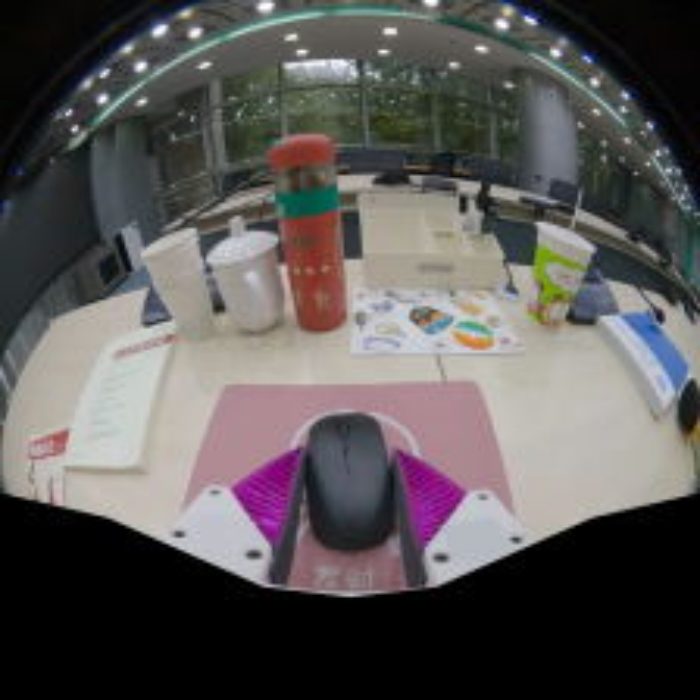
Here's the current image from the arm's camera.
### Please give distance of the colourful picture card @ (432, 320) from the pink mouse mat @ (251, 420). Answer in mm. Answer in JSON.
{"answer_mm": 239}

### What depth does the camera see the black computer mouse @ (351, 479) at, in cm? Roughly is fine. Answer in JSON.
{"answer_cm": 16}

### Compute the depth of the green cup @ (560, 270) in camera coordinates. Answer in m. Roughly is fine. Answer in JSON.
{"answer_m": 0.24}

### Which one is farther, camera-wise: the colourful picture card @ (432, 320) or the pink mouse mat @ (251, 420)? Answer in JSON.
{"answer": "colourful picture card"}

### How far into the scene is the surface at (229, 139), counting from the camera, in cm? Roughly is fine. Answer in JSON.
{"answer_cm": 332}

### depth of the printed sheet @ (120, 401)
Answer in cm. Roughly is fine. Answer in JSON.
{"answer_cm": 24}

